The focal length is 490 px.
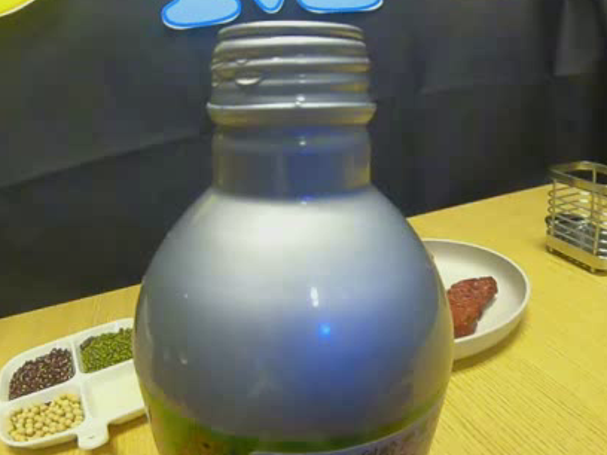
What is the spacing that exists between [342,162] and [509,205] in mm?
628

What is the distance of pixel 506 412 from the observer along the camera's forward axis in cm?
26.4

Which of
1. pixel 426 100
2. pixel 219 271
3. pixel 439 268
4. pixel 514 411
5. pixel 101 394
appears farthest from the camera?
pixel 426 100

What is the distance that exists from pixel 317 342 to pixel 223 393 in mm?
18

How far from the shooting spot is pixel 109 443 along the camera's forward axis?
287 mm

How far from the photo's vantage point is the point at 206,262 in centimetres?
7.8

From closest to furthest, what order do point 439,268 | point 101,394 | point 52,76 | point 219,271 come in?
1. point 219,271
2. point 101,394
3. point 439,268
4. point 52,76

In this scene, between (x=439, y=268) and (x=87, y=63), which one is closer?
(x=439, y=268)

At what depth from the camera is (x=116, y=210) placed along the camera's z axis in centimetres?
60.5

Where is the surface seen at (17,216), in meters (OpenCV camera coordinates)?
(-0.368, -0.027, 0.554)

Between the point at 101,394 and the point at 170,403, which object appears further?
the point at 101,394

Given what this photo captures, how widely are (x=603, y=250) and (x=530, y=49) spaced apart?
21.91 inches

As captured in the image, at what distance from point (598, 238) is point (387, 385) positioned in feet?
1.510

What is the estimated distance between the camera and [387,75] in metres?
0.712

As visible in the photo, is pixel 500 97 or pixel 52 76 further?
pixel 500 97

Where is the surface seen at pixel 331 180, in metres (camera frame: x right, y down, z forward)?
(0.005, -0.009, 0.081)

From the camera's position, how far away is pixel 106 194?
597mm

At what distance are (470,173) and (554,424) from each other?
24.14 inches

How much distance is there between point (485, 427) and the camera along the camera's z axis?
0.255 metres

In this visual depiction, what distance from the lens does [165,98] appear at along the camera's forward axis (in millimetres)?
608

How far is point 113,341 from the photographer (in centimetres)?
40.4

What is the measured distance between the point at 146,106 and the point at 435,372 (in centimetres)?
60.5

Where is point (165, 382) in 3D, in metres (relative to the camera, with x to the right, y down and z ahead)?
(-0.024, 0.030, 0.077)
